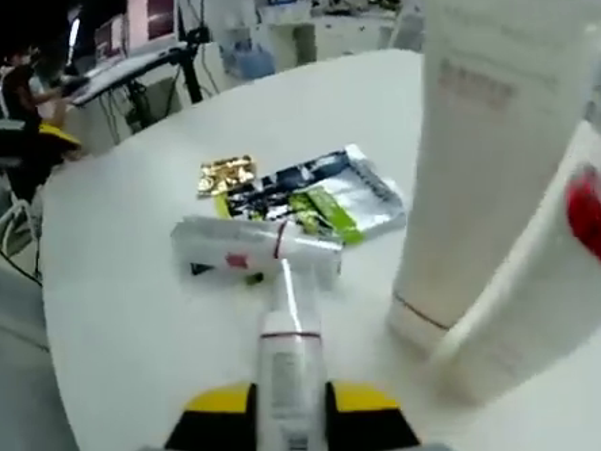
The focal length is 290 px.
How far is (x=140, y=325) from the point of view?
0.17 m

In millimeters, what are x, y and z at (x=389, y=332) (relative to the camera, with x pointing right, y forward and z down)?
(54, 158, 64)

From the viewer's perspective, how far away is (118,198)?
307mm

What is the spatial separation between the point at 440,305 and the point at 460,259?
0.099ft

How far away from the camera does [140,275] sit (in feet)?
0.69

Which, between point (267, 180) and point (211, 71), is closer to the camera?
point (267, 180)

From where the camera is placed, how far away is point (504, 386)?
91mm

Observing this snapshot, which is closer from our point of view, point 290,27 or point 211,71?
point 211,71

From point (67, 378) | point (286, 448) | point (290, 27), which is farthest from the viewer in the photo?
point (290, 27)

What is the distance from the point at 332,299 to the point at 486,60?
0.520 feet

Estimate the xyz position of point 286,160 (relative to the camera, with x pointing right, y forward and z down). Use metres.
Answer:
(-0.015, 0.309, -0.072)

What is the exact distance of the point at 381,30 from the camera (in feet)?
6.25

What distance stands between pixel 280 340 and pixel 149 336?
0.12 metres

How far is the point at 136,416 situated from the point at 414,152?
0.36 metres

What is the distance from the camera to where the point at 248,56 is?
309.6 centimetres

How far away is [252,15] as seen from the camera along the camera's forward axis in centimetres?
297.8

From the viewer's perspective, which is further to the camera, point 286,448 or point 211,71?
point 211,71

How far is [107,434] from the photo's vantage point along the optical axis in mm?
114

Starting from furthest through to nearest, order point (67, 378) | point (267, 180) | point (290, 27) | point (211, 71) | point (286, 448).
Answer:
point (290, 27) > point (211, 71) > point (267, 180) > point (67, 378) > point (286, 448)

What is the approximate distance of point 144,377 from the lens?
0.15 metres

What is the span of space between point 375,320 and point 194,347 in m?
0.12

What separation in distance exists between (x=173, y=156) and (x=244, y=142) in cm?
10.3

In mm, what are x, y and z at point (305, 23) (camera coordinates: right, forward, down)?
(65, 2619, -2299)
